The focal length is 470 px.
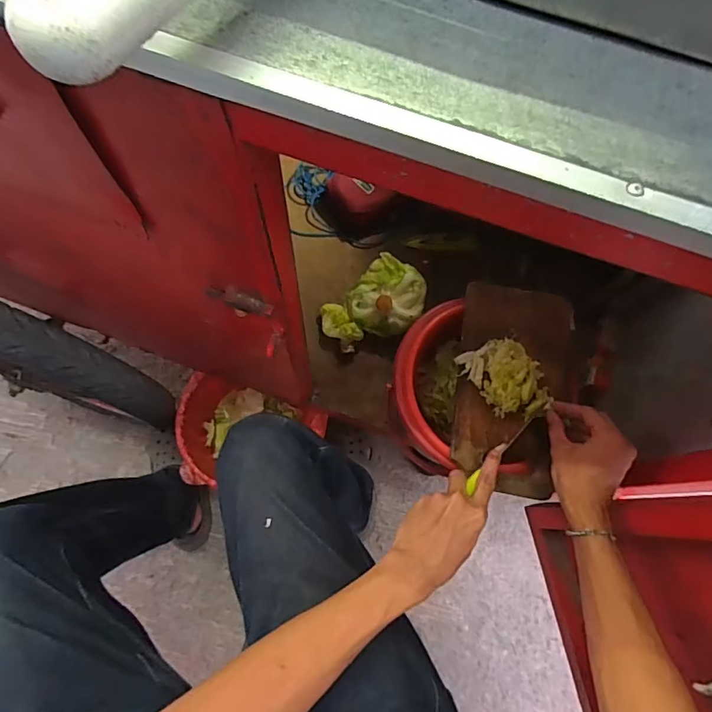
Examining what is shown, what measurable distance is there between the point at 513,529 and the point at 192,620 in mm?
708

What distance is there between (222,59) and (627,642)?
0.521m

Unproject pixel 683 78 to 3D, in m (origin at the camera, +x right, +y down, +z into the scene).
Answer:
(0.154, -0.130, 0.221)

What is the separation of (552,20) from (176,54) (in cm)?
17.9

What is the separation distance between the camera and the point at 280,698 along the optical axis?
0.336m

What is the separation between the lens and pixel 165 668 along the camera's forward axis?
520 millimetres

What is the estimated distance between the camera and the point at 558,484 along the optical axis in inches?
20.61

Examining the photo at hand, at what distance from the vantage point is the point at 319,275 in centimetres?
89.5

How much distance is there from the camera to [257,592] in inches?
19.03

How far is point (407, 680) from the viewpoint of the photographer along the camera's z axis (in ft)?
1.455

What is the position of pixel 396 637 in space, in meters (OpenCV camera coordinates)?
(0.040, 0.279, 0.467)

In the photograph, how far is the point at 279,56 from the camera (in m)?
0.211

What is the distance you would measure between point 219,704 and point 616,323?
820mm

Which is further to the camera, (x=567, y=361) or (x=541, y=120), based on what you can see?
(x=567, y=361)

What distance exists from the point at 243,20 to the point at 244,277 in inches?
8.43

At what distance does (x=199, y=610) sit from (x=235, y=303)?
0.825m

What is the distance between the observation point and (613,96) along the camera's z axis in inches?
8.44

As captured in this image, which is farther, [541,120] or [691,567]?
[691,567]

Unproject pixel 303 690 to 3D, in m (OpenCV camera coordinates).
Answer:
(-0.039, 0.246, 0.346)

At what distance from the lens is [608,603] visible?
17.02 inches

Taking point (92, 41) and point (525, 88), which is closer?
point (92, 41)

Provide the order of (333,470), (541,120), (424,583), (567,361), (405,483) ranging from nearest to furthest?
(541,120) → (424,583) → (567,361) → (333,470) → (405,483)

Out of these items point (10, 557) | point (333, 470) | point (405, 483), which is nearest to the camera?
point (10, 557)
